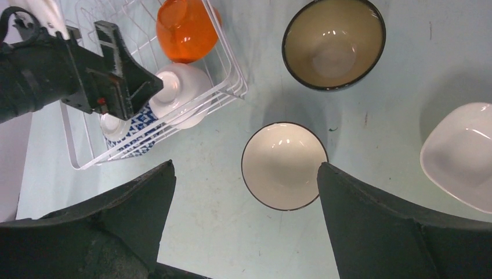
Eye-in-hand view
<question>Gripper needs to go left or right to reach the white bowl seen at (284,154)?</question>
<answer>Right</answer>
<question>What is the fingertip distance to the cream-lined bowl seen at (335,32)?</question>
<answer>Approx. 288 mm</answer>
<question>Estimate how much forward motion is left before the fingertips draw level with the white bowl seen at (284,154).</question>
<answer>Approx. 138 mm</answer>
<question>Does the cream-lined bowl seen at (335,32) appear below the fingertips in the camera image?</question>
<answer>No</answer>
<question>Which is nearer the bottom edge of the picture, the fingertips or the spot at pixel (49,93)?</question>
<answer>The fingertips</answer>
